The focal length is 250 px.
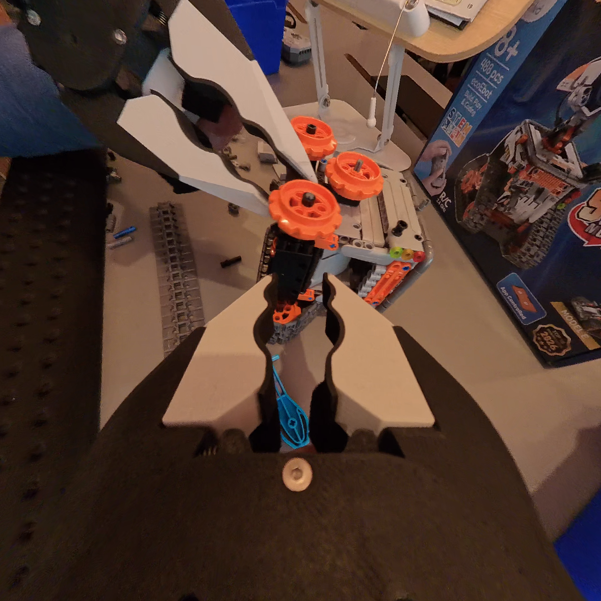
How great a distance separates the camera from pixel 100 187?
30.8 centimetres

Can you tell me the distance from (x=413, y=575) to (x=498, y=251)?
33.3 cm

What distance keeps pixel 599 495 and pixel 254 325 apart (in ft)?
1.03

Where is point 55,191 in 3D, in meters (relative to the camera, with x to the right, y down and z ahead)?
(-0.278, -0.124, 0.285)

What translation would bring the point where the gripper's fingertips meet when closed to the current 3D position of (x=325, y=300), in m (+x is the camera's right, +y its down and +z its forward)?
(0.012, 0.015, -0.025)

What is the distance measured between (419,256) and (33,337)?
12.09 inches

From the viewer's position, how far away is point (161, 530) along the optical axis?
42 millimetres

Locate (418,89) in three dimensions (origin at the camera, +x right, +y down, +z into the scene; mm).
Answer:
(258, -460, 549)

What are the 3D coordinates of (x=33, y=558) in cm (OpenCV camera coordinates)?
(-15.6, 15.1, 14.7)

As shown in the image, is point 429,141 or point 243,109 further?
point 429,141

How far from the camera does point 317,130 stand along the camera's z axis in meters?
0.16

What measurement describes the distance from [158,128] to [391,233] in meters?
0.15

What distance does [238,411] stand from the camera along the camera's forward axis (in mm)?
66

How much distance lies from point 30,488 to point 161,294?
6.39 inches

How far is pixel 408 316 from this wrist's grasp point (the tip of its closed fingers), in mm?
171

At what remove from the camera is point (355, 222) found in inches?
6.56

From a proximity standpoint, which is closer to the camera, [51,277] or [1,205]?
[51,277]

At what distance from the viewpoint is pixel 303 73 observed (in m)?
0.53

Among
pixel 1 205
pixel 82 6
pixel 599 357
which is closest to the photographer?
pixel 82 6

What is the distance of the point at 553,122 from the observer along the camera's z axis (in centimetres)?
22.4

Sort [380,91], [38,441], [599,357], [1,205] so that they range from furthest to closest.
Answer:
[380,91] → [1,205] → [599,357] → [38,441]

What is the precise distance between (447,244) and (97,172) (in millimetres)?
455

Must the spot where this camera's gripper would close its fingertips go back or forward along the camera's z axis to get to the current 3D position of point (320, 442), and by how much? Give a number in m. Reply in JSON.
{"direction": "forward", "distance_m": 0.055}

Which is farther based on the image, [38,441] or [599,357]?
[599,357]

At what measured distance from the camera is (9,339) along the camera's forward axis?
0.20 m

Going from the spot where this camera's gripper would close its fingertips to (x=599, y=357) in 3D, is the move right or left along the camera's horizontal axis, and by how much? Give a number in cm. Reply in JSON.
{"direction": "right", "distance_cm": 25.0}

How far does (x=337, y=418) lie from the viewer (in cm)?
7.7
